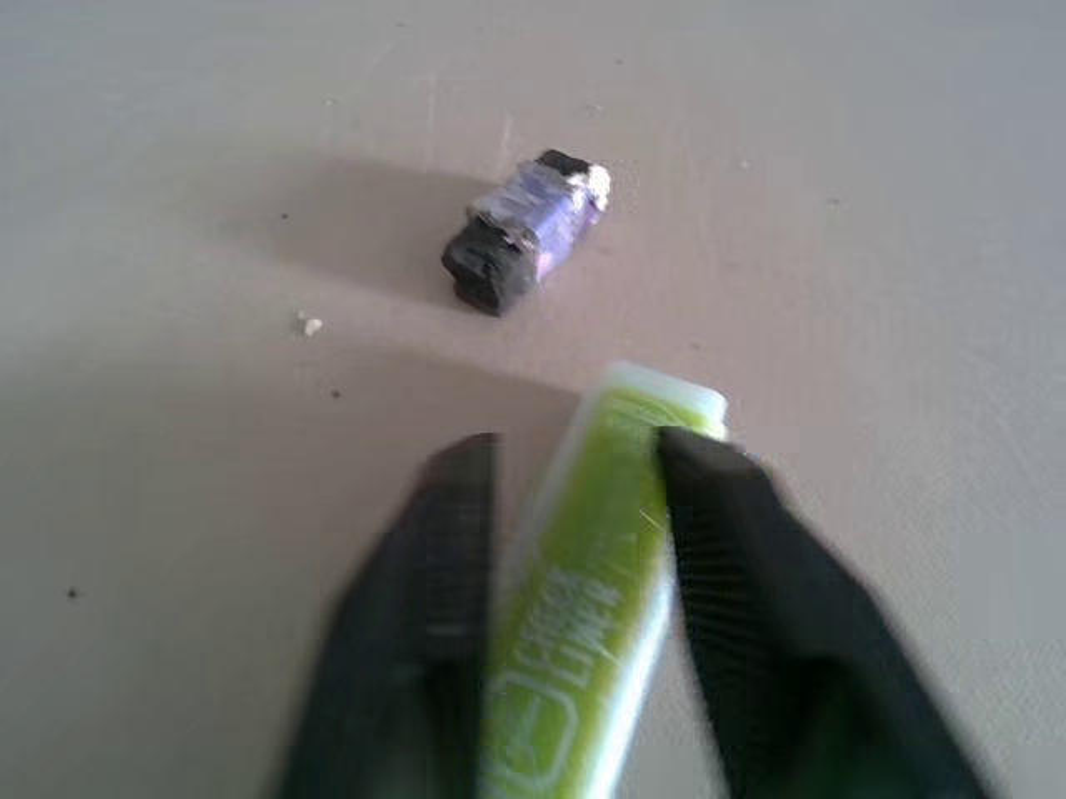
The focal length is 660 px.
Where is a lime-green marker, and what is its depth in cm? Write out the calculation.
Position in the image: (578, 631)
Endpoints: (523, 569), (668, 613)
Size in the image = √((668 - 523)² + (613 - 569)²) = 152 px
Actual size ≈ 2.2 cm
Depth = focal length · actual size / size in the image = 660 · 2.2 / 152 = 9.6 cm
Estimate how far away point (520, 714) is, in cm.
8.4
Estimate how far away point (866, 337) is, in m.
0.14
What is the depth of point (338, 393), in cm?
13.2
